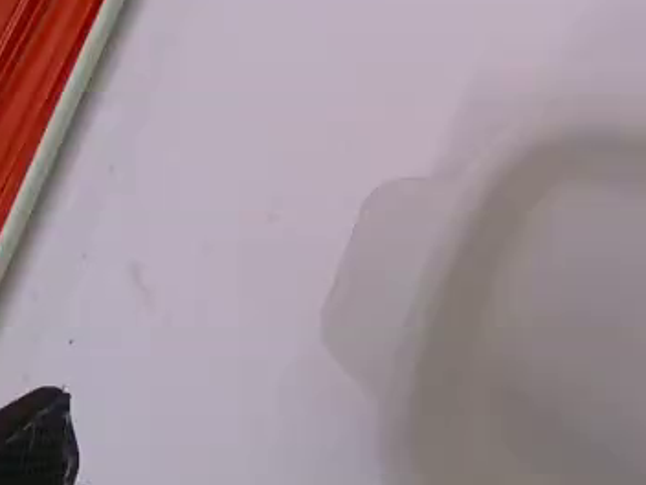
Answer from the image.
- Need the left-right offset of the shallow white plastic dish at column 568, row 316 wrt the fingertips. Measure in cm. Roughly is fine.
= right by 5
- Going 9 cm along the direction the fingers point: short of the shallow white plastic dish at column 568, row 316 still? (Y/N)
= Y
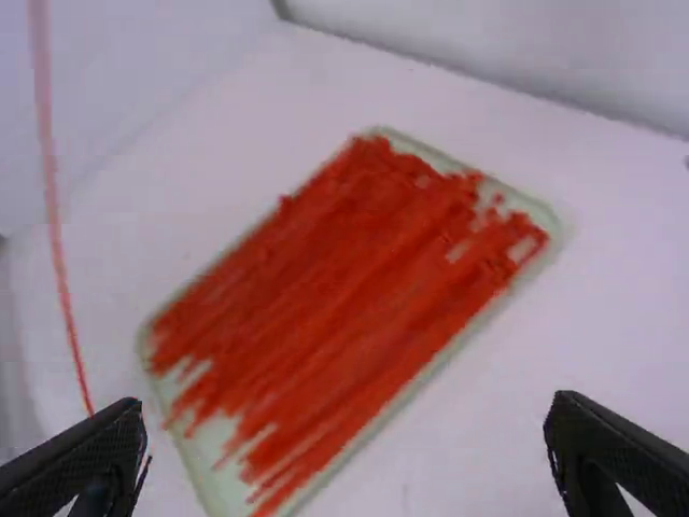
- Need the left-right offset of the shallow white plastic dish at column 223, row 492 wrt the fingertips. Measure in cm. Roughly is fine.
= left by 10
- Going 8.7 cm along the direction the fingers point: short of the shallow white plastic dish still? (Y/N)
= Y
